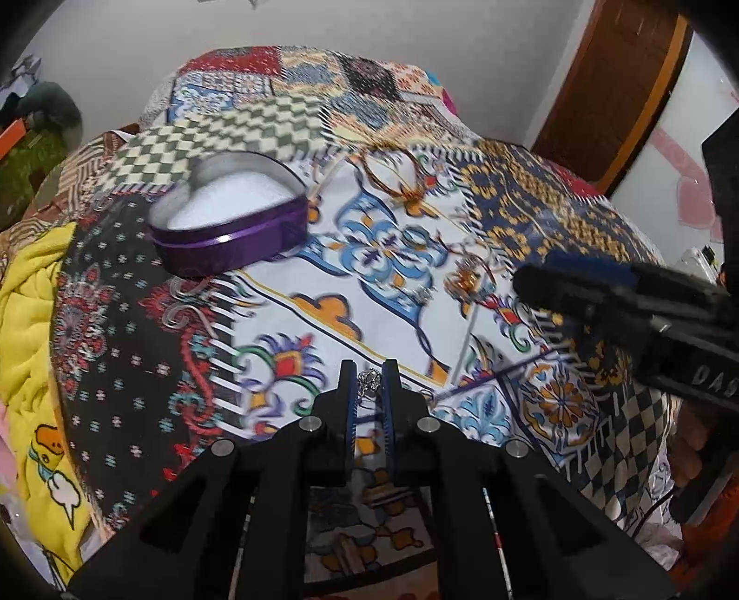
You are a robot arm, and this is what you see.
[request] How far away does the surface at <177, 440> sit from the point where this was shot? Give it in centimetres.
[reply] 9.0cm.
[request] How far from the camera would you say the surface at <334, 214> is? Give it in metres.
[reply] 0.199m.
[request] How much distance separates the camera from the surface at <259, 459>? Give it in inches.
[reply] 2.5in.
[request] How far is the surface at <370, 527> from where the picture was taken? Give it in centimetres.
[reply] 8.5cm.
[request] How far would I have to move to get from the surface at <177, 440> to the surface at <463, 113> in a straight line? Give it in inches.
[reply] 81.3in.
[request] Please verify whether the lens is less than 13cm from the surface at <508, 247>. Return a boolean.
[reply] False
